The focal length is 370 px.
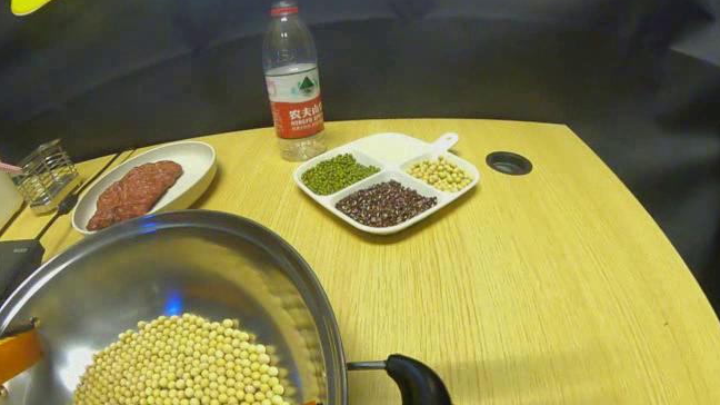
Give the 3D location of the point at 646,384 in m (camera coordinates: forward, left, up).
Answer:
(0.145, -0.187, -0.122)

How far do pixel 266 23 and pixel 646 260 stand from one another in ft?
1.836

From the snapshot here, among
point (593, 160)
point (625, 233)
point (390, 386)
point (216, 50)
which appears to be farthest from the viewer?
point (216, 50)

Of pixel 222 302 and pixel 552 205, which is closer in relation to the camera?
pixel 222 302

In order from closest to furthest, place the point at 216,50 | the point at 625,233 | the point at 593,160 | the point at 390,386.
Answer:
the point at 390,386 → the point at 625,233 → the point at 593,160 → the point at 216,50

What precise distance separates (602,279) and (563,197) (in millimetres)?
120

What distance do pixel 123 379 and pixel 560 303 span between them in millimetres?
312

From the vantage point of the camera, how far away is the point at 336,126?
51.7 cm

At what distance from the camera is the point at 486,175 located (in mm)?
363

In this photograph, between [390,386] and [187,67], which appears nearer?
[390,386]

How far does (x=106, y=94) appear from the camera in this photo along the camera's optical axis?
520 millimetres

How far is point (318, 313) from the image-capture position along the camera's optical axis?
5.70 inches

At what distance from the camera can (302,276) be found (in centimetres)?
16.3

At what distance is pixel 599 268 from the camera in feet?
0.777

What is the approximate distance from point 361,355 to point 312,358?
0.060 m

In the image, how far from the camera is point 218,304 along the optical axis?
0.704 feet

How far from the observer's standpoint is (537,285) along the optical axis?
0.231 metres

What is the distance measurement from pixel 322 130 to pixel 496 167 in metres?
0.210

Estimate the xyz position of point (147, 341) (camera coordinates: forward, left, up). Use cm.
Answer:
(20.2, 15.3, -10.3)

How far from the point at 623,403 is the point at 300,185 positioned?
34.3 cm

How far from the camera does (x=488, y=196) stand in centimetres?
33.1

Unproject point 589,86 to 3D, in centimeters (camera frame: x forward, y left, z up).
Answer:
(42.0, -32.7, 21.1)

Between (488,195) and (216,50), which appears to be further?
(216,50)
